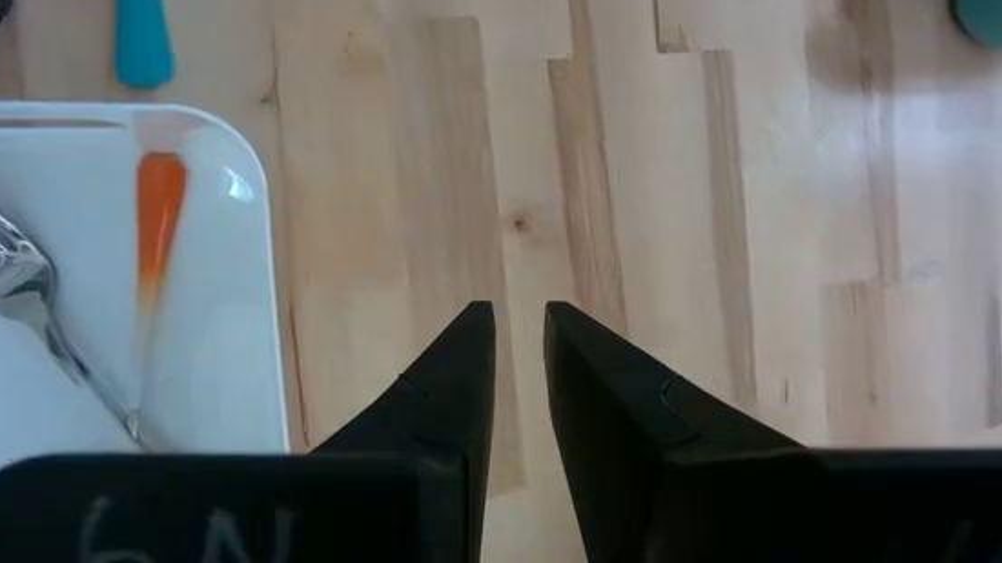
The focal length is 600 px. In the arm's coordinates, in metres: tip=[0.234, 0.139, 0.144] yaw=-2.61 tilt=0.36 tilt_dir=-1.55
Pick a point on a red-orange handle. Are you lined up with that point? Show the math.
Red-orange handle: at (157, 219)
Spot straight below the gripper: (436, 255)
Error right in the picture ~ -0.110 m
Error up in the picture ~ 0.017 m
Picture right, in the arm's axes = (cos(yaw), sin(yaw)) = (cos(-2.61), sin(-2.61)) = (-0.862, -0.507)
Picture up, in the arm's axes = (-sin(yaw), cos(yaw)) = (0.507, -0.862)
Move = error right * picture right + error up * picture up = -0.110 * (-0.862, -0.507) + 0.017 * (0.507, -0.862) = (0.103, 0.041) m
Goal = tip + move = (0.234, 0.139) + (0.103, 0.041) = (0.337, 0.180) m
Length of the move = sqrt(0.103**2 + 0.041**2) = 0.111 m
Lined up (within 0.02 m)? 0.111 >= 0.02, so no
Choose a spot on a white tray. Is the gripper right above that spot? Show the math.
White tray: at (6, 361)
Spot straight below the gripper: (436, 255)
Error right in the picture ~ -0.161 m
Error up in the picture ~ -0.035 m
Picture right, in the arm's axes = (cos(yaw), sin(yaw)) = (cos(-2.61), sin(-2.61)) = (-0.862, -0.507)
Picture up, in the arm's axes = (-sin(yaw), cos(yaw)) = (0.507, -0.862)
Move = error right * picture right + error up * picture up = -0.161 * (-0.862, -0.507) + (-0.035) * (0.507, -0.862) = (0.121, 0.112) m
Goal = tip + move = (0.234, 0.139) + (0.121, 0.112) = (0.355, 0.251) m
Length of the move = sqrt(0.121**2 + 0.112**2) = 0.165 m
Lined up (within 0.02 m)? 0.165 >= 0.02, so no
